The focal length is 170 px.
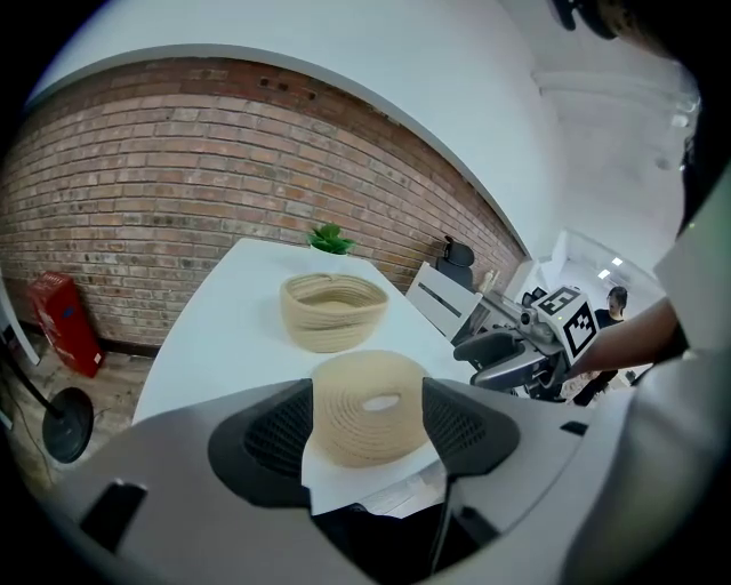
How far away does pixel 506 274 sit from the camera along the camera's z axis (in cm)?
199.2

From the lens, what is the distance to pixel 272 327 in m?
0.29

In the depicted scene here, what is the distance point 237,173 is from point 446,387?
844 mm

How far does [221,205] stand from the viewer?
0.51 m

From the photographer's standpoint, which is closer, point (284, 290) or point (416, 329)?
point (284, 290)

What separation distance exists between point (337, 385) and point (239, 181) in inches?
30.43

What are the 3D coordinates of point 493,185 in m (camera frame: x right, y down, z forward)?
(0.838, -0.730, 0.899)

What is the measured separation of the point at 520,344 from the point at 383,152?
2.918 ft

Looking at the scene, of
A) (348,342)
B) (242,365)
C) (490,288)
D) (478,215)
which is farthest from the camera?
(490,288)

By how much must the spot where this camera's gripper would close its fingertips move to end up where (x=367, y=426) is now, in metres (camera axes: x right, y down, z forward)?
(-0.011, 0.117, 0.079)

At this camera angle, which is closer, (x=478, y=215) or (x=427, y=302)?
(x=427, y=302)

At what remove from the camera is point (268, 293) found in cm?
37.1

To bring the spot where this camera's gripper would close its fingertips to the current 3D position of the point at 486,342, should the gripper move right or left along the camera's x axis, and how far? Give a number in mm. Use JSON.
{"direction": "right", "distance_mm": 181}

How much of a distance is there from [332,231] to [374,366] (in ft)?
1.18

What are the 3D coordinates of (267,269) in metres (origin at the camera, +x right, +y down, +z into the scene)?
(-0.301, -0.074, 0.466)

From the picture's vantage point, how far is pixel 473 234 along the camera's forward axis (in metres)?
1.25

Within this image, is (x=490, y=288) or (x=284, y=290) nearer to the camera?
(x=284, y=290)

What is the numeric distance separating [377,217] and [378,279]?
1.179ft

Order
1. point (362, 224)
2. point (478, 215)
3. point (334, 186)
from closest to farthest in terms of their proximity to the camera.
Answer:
point (334, 186), point (362, 224), point (478, 215)

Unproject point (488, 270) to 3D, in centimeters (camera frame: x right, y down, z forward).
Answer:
(129.9, -25.9, 166.2)

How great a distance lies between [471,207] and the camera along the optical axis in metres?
1.08

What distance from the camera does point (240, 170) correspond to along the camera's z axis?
0.48 m

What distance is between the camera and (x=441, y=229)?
1.07 metres

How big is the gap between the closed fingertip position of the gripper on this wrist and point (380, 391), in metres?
0.17

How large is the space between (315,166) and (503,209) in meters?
1.35

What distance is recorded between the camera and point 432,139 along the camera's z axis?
63.3cm

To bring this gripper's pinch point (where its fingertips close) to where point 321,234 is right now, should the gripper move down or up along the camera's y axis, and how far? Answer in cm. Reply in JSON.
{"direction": "up", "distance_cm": 21.5}
